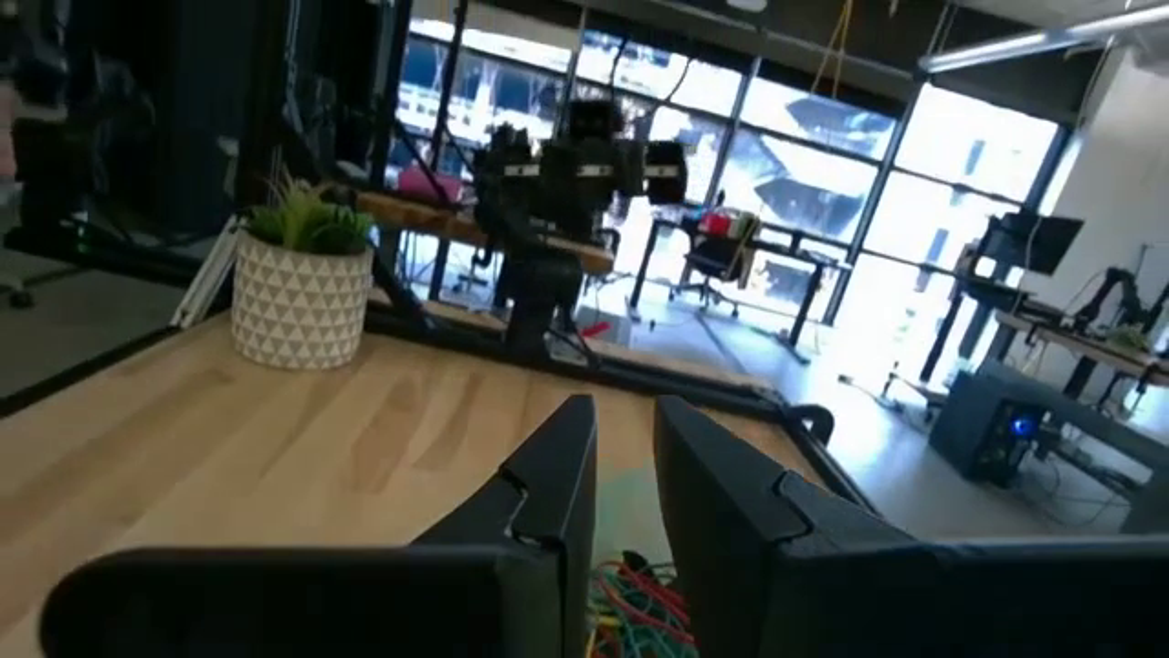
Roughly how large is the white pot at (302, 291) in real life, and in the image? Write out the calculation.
Actual size ≈ 11.8 cm
Edges: (289, 368), (305, 254)
Size in the image = √((305 - 289)² + (368 - 254)²) = 115 px
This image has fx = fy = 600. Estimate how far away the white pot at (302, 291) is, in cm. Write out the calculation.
Distance = focal length × actual size / size in the image = 600 × 11.8 / 115 = 61.6 cm
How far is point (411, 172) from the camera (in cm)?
202.1
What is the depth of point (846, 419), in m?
3.45
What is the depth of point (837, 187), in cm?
460.1
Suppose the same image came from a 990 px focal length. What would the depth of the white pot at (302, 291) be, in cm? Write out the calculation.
Distance = focal length × actual size / size in the image = 990 × 11.8 / 115 = 101.6 cm
